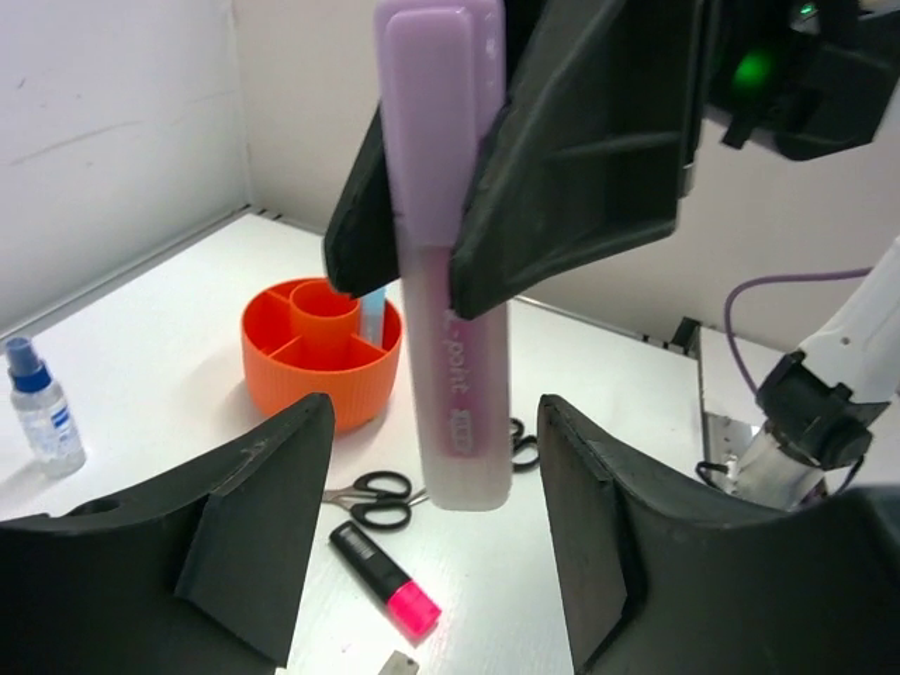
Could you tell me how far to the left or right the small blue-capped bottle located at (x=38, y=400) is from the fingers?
Left by 29.7 centimeters.
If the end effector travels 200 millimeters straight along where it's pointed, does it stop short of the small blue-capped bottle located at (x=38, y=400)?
No.
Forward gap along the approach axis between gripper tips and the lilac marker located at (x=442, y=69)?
1.0 centimeters.
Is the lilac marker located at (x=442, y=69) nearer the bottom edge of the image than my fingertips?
No.
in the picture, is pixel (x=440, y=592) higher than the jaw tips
No.
